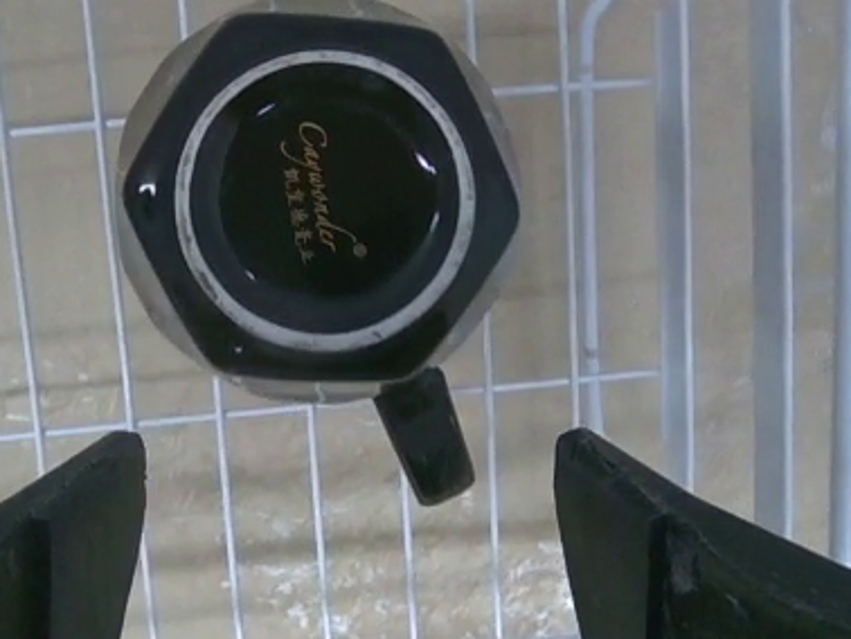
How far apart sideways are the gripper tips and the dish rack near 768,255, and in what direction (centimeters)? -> 9.5 cm right
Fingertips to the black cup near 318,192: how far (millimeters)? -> approximately 43 mm
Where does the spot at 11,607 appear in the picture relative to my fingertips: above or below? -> below
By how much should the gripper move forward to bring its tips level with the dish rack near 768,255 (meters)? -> approximately 0.062 m
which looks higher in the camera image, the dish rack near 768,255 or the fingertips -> the dish rack near 768,255
